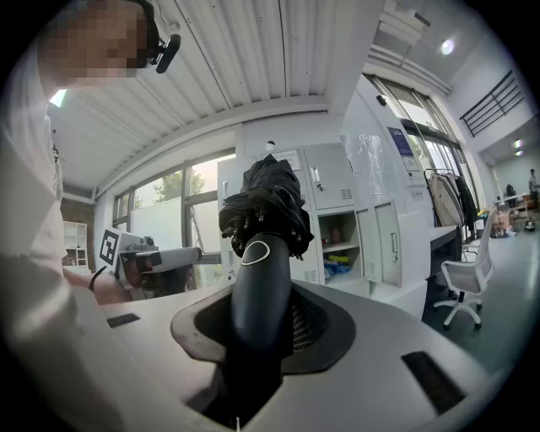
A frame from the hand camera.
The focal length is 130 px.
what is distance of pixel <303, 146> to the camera Pixel <303, 146> sits about 791 millimeters away.
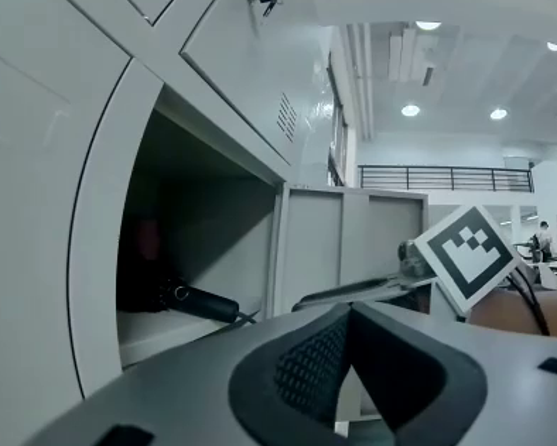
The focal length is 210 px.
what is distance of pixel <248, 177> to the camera Pixel <248, 177> sits about 444 millimeters away.
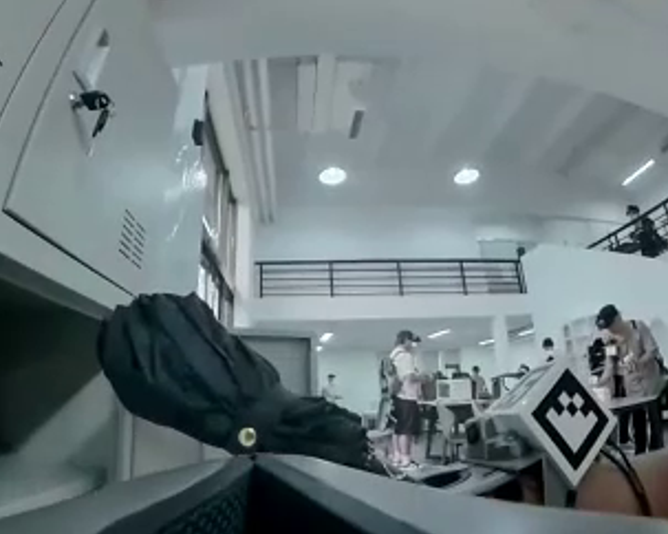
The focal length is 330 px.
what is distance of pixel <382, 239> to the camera Pixel <382, 239> sits about 6675 millimeters away.
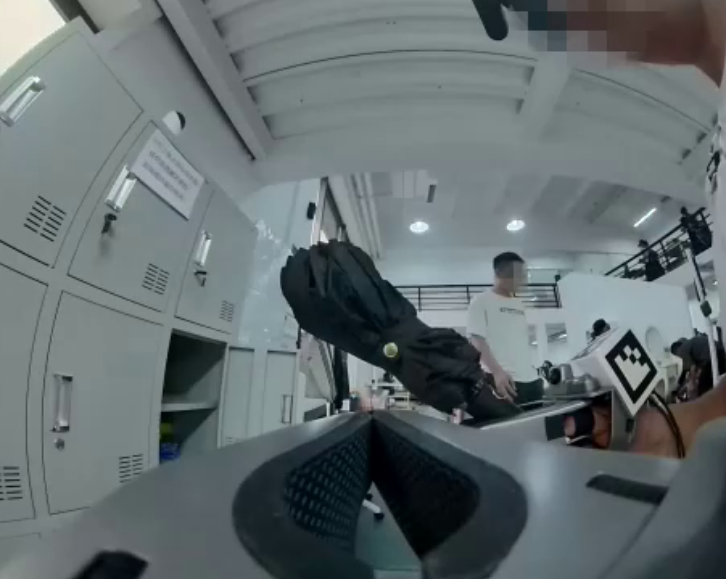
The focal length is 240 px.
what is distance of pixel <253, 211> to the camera Pixel <253, 211> sits about 1669 millimeters away.
